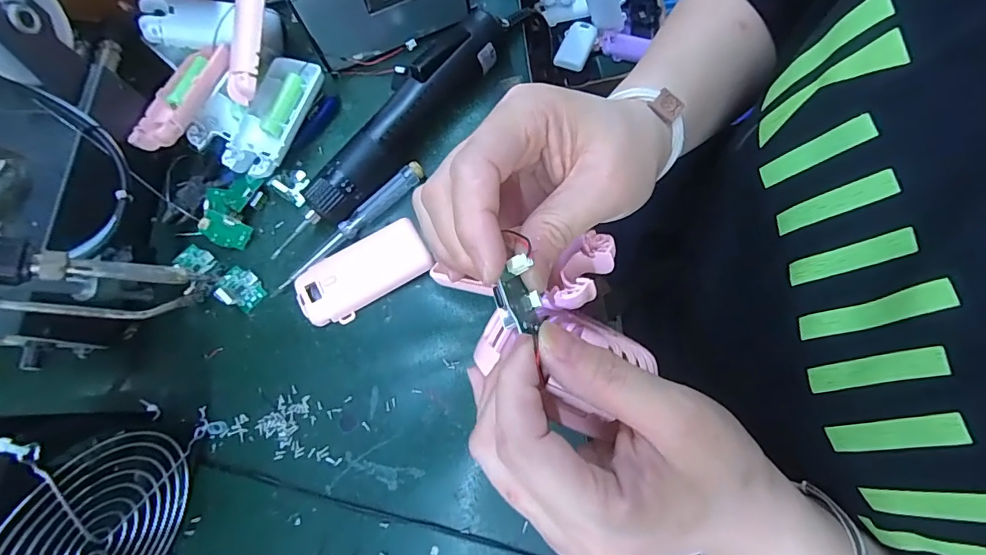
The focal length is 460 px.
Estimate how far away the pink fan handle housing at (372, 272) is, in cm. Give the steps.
Edges: (300, 309), (423, 243)
Actual span across the view ≈ 9.9 cm
Span in pixels = √((423 − 300)² + (309 − 243)²) = 140 px
Depth = focal length × actual span / span in pixels = 460 × 9.9 / 140 = 32.5 cm
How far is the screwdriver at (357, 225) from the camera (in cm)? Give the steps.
Edges: (279, 293), (421, 167)
Actual span across the view ≈ 13.9 cm
Span in pixels = √((421 − 279)² + (293 − 167)²) = 190 px
Depth = focal length × actual span / span in pixels = 460 × 13.9 / 190 = 33.7 cm
